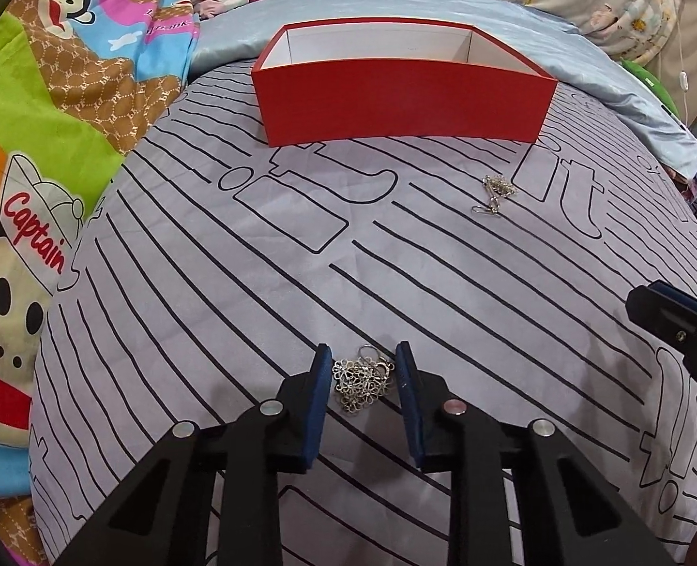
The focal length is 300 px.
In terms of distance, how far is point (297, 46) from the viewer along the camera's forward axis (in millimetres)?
264

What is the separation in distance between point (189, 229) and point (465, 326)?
0.17 meters

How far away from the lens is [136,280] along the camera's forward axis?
152mm

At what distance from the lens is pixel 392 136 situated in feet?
0.67

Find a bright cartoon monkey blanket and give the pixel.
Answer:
(37, 144)

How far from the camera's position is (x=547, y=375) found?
0.12m

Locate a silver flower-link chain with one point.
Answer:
(363, 383)

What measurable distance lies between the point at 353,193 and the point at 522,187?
120 mm

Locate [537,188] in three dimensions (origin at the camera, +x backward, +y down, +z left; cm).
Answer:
(-17.6, -6.8, -13.7)

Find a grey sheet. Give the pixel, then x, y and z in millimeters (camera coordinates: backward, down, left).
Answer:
(313, 260), at (-154, -12, 18)

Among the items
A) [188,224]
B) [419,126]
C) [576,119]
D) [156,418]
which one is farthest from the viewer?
[576,119]

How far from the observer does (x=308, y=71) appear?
0.503 feet

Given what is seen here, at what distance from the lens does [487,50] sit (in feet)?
0.75

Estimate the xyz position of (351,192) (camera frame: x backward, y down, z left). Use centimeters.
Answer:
(-17.6, -5.5, -0.1)

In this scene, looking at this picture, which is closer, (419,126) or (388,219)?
(388,219)

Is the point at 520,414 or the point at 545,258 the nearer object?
the point at 520,414

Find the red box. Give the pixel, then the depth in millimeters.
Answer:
(401, 100), 176 millimeters

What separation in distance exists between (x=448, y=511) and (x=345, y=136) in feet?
0.78

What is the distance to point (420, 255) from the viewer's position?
15.4 cm

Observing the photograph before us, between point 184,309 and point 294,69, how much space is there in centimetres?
15.8

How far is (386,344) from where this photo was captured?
0.434ft
